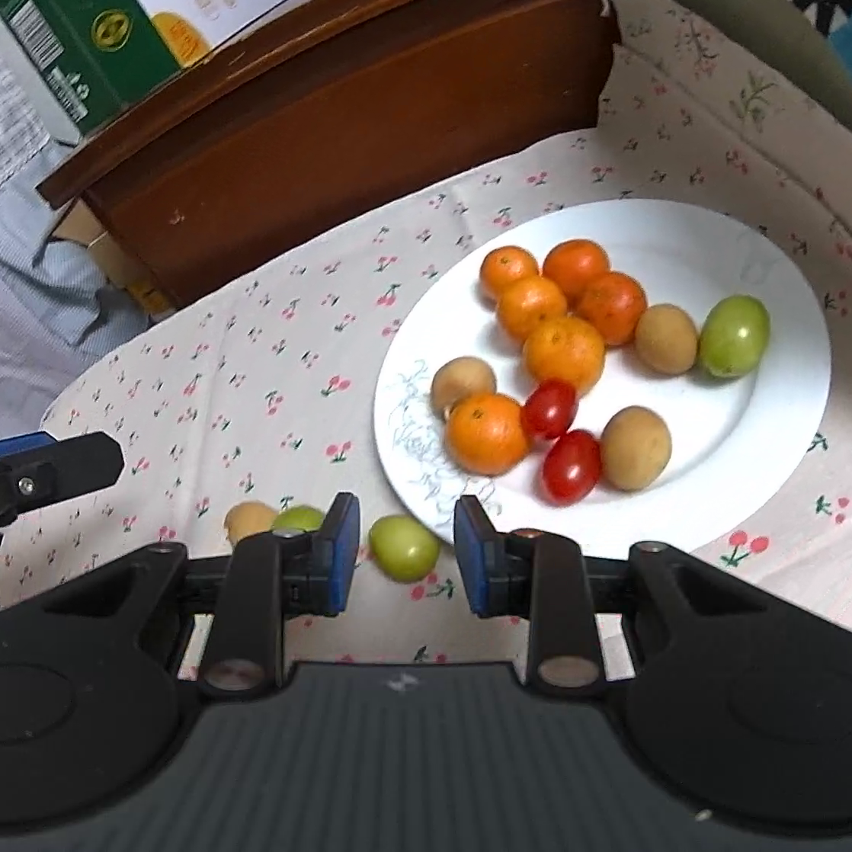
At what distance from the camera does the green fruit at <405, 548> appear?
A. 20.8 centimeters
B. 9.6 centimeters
A. 20.8 centimeters
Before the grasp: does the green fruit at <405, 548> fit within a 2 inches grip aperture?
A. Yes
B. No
A. Yes
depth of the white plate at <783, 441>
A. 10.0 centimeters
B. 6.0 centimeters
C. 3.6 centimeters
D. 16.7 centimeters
D. 16.7 centimeters
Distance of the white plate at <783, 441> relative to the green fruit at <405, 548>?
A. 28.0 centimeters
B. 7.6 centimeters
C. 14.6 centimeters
C. 14.6 centimeters
